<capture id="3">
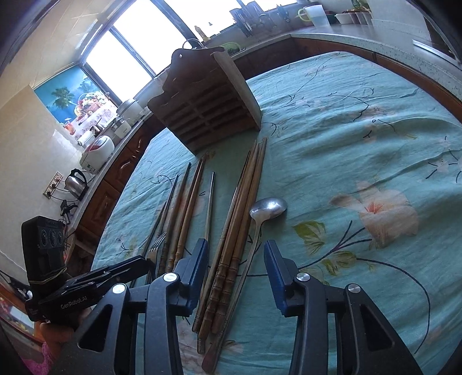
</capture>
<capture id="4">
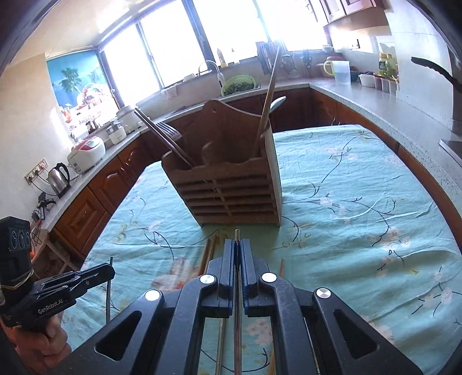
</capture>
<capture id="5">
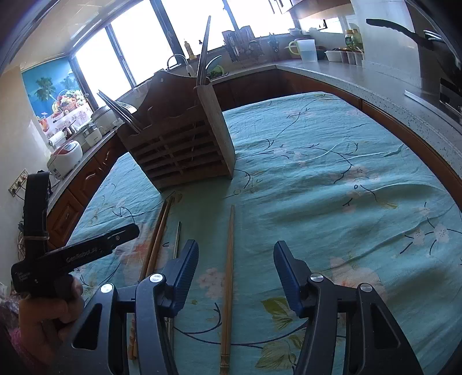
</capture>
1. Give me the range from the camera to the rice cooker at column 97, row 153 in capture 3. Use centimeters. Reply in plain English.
Roughly 101.0 centimetres from the viewpoint.
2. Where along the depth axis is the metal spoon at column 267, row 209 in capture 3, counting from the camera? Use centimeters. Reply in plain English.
Close to 15.8 centimetres.
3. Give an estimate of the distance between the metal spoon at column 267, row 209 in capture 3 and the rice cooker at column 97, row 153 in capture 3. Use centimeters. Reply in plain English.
Just about 140.7 centimetres.
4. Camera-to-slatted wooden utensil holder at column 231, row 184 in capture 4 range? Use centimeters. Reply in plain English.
22.6 centimetres, roughly.
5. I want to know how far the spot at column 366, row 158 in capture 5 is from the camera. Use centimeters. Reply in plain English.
The spot at column 366, row 158 in capture 5 sits about 20.0 centimetres away.
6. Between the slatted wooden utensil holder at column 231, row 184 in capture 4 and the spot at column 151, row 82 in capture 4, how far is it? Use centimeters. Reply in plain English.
Straight line: 221.1 centimetres.
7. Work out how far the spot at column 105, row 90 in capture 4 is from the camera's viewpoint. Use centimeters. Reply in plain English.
Close to 150.7 centimetres.
